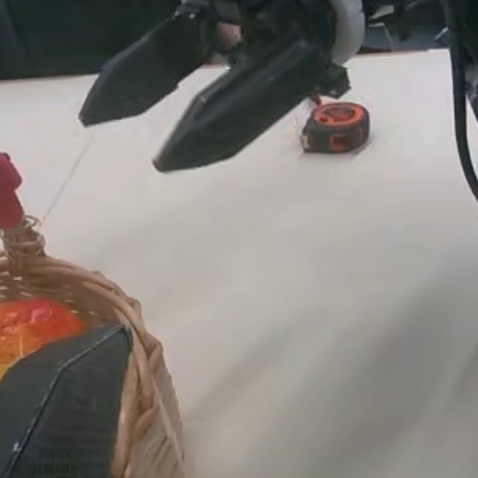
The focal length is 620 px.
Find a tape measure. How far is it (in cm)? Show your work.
Position in the image: (334, 125)
Opposite edges: (304, 127), (368, 127)
Size in pixels = 368 - 304 = 64 px
True size ≈ 5.7 cm
Distance = focal length * true size / size in pixels = 620 * 5.7 / 64 = 55.2 cm
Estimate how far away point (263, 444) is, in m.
0.327
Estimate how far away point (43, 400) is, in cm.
7.0
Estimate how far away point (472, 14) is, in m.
0.296
